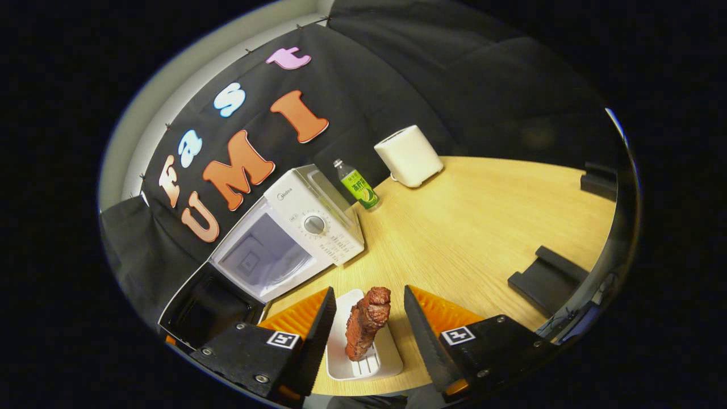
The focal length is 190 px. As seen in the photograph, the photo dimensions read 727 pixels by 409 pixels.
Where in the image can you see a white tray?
[363,363]

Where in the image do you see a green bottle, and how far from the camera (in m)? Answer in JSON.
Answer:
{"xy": [358, 186], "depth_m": 0.548}

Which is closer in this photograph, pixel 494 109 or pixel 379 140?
pixel 494 109

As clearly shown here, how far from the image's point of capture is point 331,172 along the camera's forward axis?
82.7 cm

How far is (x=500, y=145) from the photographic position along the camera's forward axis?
602 mm

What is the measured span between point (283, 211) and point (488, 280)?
0.36 metres

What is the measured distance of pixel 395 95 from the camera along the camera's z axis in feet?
2.40

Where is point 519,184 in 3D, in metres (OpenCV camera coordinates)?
(0.266, -0.048, 0.227)

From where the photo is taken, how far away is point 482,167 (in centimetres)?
34.9

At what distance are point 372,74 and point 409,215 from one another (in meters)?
0.84

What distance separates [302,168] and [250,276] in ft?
1.36

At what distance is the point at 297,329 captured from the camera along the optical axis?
80 mm

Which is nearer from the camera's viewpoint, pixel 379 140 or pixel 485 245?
pixel 485 245

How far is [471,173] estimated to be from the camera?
0.36m

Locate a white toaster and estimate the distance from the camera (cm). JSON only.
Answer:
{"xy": [409, 156], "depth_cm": 44.6}

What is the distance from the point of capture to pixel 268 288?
1.480 feet

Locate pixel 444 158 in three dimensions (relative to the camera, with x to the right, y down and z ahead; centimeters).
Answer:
(26.7, -19.3, 54.7)

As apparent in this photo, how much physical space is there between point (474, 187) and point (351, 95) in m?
0.76

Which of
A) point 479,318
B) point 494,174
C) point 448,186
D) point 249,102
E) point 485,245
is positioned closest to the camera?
point 479,318

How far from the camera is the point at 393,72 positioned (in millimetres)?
686

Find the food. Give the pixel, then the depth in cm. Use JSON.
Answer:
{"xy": [366, 322], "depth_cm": 11.4}
